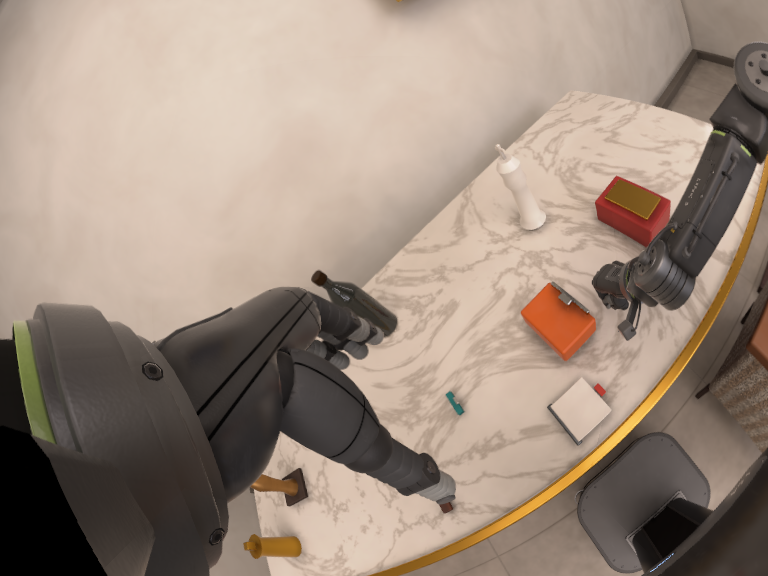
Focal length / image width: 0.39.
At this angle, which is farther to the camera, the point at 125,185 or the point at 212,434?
the point at 125,185

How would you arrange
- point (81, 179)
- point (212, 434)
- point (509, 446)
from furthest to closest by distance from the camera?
point (81, 179) > point (509, 446) > point (212, 434)

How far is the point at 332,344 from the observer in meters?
0.177

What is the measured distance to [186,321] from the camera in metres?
1.083

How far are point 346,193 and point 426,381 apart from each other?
73.2cm

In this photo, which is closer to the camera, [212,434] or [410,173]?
[212,434]

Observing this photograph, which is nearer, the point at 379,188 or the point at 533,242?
the point at 533,242

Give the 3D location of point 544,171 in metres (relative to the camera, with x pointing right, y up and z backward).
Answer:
(0.488, 0.354, -0.761)

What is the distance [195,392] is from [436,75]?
1.209m

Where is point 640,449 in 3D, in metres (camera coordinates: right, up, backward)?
(0.888, -0.559, -0.639)

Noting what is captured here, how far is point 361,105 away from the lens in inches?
35.20

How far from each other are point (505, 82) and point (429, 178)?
57.7 cm

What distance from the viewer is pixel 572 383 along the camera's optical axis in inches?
18.10

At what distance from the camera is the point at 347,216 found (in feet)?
3.651

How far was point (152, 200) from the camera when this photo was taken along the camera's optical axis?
0.790 m

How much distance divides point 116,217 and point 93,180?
17.6 centimetres

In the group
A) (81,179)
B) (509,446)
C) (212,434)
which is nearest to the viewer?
(212,434)

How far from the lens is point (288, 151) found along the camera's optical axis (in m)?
0.901

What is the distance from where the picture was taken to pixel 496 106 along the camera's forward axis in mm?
1044

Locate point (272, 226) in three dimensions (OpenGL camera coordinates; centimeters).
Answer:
(-41.2, 22.7, -102.6)

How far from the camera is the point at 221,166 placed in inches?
33.03

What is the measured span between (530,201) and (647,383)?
1.585ft

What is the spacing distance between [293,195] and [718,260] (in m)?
1.244
